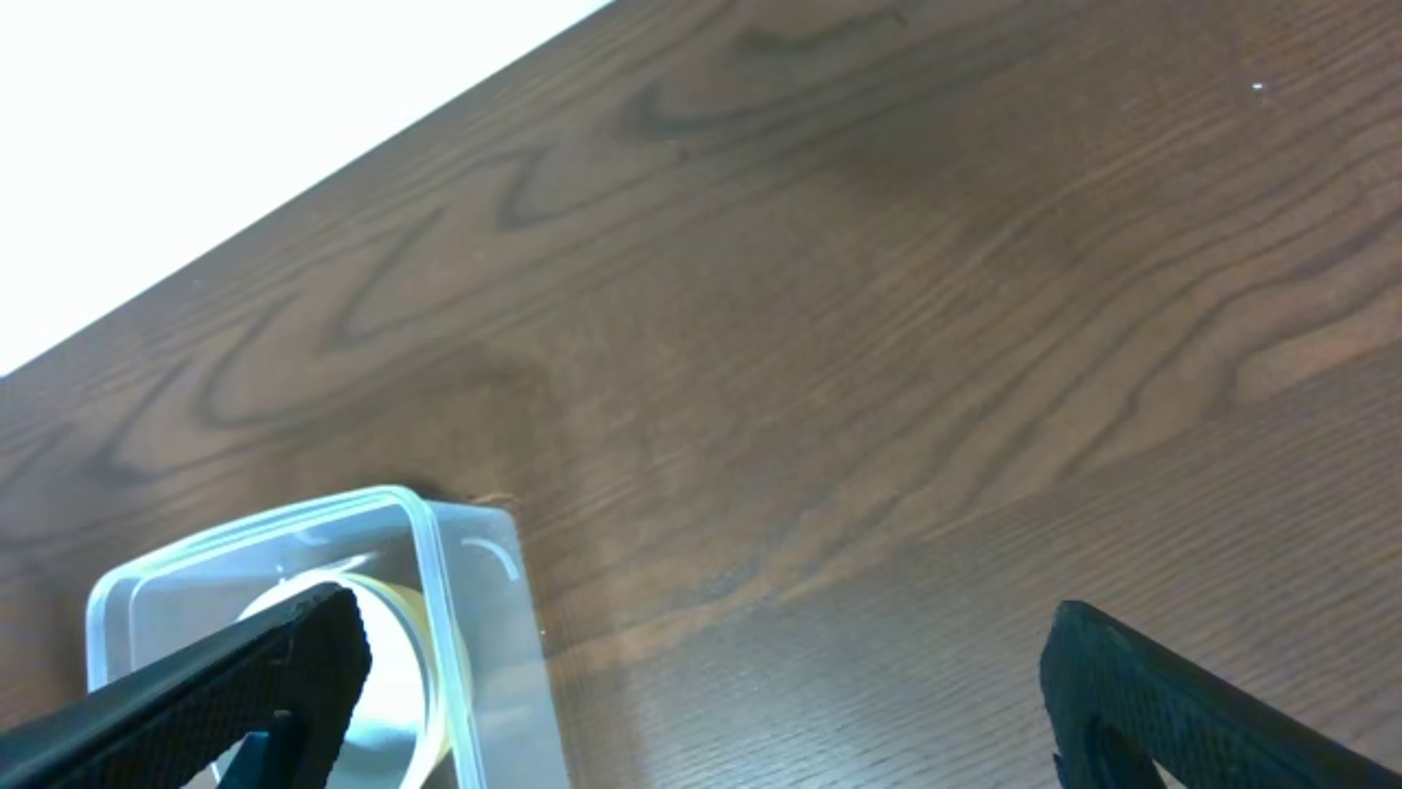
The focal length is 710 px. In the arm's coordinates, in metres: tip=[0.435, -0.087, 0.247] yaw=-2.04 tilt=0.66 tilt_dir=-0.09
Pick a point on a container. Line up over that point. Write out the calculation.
Container: pixel (454, 726)
Going straight down, the gripper lands at: (844, 560)
Gap right in the image ≈ -0.138 m
Gap up in the image ≈ -0.060 m
Image right, in the arm's axes = (cos(yaw), sin(yaw)) = (cos(-2.04), sin(-2.04)) = (-0.452, -0.892)
Image up, in the arm's axes = (-sin(yaw), cos(yaw)) = (0.892, -0.452)
Move = gap right · image right + gap up · image up = -0.138 · (-0.452, -0.892) + (-0.060) · (0.892, -0.452) = (0.009, 0.150) m
New position = tip + move = (0.435, -0.087) + (0.009, 0.150) = (0.444, 0.063) m
Length of the move = √(0.009² + 0.150²) = 0.150 m
Already lined up (within 0.02 m)? 0.150 ≥ 0.02, so no
